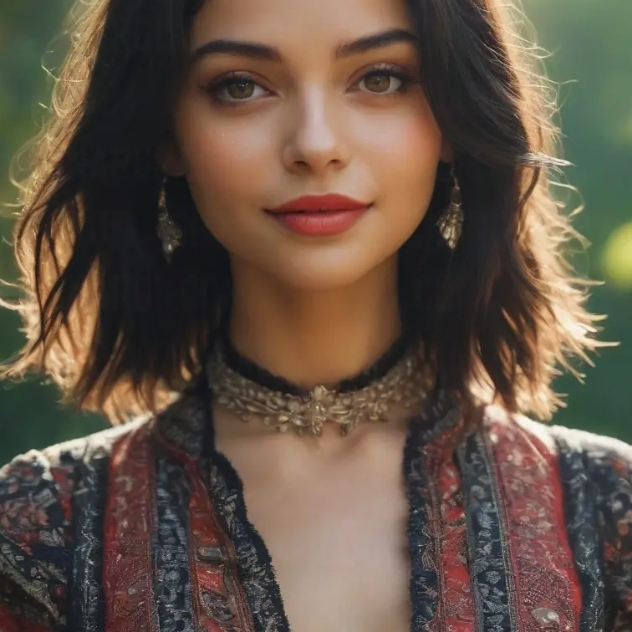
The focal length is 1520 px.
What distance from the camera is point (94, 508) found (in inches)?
85.8

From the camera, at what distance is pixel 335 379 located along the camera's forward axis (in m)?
2.22

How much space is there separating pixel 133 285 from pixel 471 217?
1.73 feet

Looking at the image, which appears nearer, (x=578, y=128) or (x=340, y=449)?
(x=340, y=449)

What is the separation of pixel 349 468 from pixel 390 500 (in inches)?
2.9

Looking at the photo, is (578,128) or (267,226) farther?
(578,128)

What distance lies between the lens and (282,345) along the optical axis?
2.21m

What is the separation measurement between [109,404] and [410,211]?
2.04 ft

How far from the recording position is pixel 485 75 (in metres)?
2.13

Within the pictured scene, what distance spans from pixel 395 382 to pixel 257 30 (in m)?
0.57

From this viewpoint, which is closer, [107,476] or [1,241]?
[107,476]

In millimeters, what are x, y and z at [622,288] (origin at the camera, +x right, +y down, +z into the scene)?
(856, -76, 4264)

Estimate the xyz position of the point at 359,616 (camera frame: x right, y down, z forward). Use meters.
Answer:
(0.06, 0.41, 2.07)

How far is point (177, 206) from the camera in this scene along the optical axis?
2324 mm

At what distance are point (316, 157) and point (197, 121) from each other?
20 cm

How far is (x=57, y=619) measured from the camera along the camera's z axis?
2.12 meters

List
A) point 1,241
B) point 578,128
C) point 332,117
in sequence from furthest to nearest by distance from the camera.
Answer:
point 578,128
point 1,241
point 332,117

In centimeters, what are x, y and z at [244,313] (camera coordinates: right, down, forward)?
(-11, 0, 224)

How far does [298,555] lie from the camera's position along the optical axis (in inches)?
83.5

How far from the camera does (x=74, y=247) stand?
2.32 metres

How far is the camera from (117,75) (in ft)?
7.14

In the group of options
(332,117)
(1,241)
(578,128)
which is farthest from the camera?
(578,128)

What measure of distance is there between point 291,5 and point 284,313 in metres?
0.46
